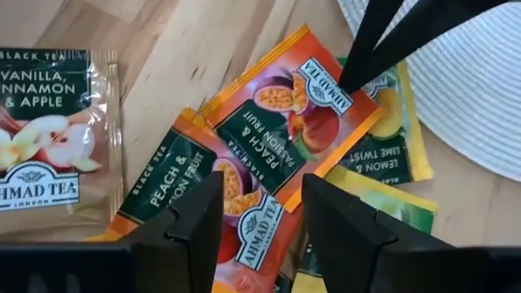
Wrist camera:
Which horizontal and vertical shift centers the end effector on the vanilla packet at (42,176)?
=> Move 91 mm left and 2 mm up.
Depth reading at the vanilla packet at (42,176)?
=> It's roughly 113 mm from the lens.
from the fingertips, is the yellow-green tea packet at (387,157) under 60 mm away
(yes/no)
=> No
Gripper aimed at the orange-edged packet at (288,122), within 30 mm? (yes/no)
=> Yes
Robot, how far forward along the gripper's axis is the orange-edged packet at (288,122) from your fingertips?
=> Looks like 41 mm.
